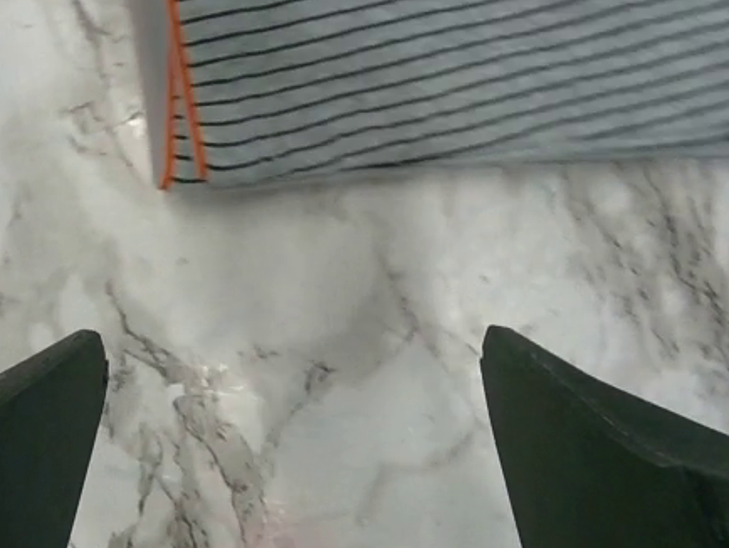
Q: Please determine whether the spot at pixel x=205, y=473 is closer to the camera than the spot at pixel x=587, y=143. Write 1 for yes and 0 for no.
A: 0
Q: How far from the camera would you say the spot at pixel x=131, y=101 is?
A: 217 millimetres
Q: Please tell me the depth of the spot at pixel x=714, y=301 as seen from the camera.
A: 231 millimetres
Q: How far does the camera sit from the spot at pixel x=587, y=101?
A: 201 millimetres
